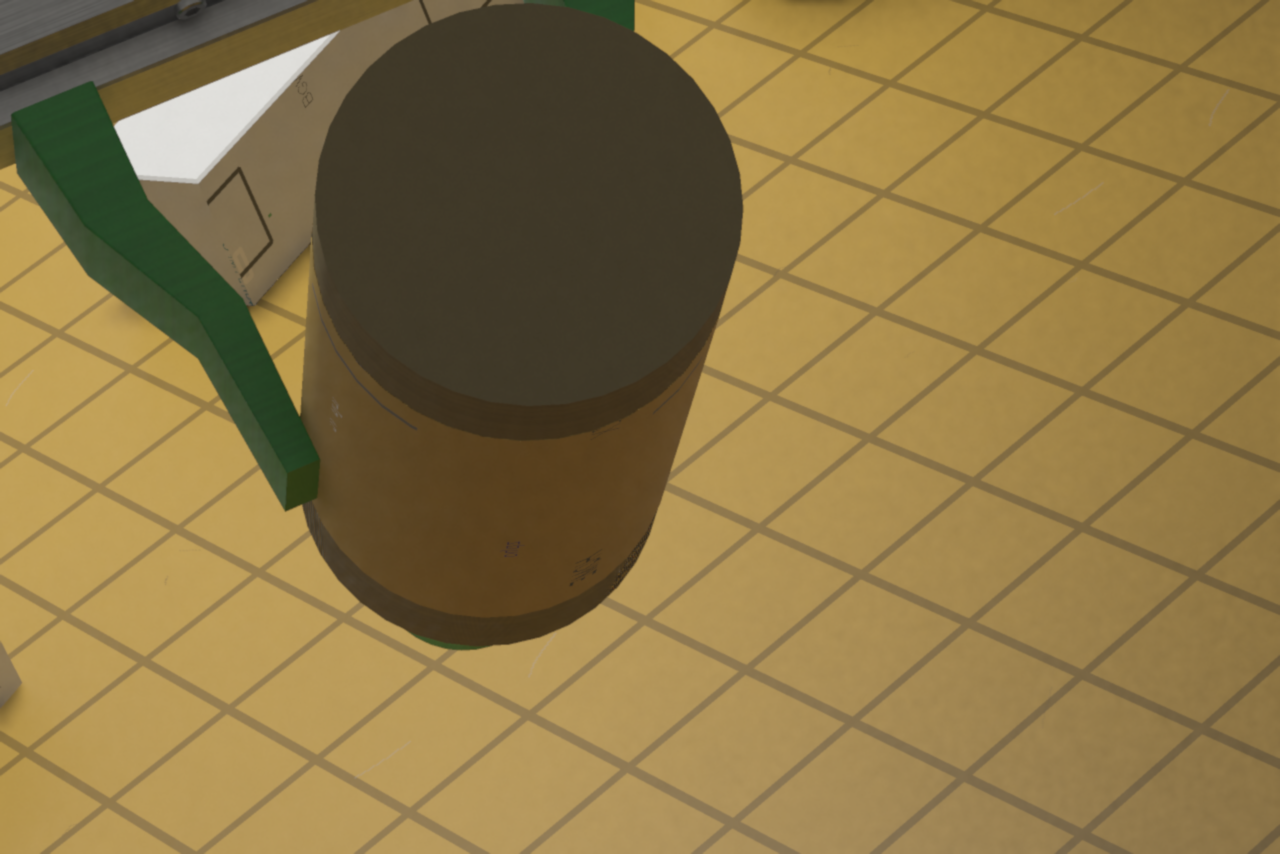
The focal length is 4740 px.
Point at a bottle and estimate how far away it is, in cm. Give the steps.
Position in the image: (509, 316)
Edges: (309, 269), (697, 383)
Size in the image = sqrt((697 - 309)**2 + (383 - 269)**2) = 404 px
True size ~ 5.6 cm
Depth = focal length * true size / size in the image = 4740 * 5.6 / 404 = 65.7 cm
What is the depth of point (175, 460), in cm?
114.7
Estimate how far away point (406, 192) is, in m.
0.628
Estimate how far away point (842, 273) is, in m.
1.117
